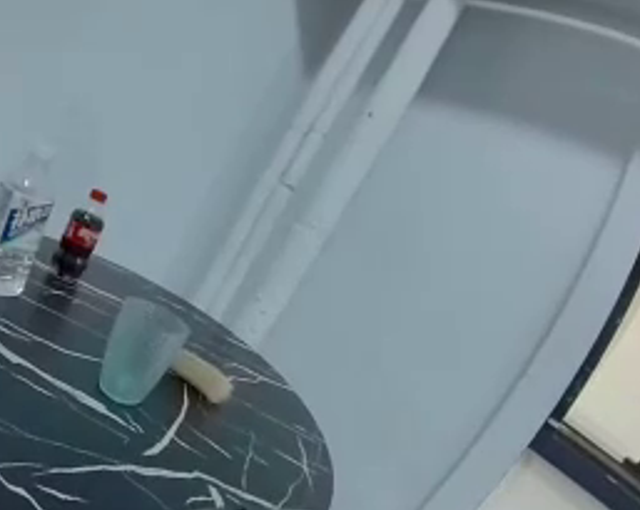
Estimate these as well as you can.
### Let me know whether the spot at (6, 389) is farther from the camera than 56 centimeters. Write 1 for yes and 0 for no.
0

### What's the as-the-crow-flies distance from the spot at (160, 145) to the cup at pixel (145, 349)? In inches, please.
33.9 inches

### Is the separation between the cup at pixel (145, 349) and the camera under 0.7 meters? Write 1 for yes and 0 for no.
1

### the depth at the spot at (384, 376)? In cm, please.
92.4 centimeters

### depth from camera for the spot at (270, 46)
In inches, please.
46.6 inches

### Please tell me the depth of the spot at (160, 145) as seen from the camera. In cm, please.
102.1 centimeters

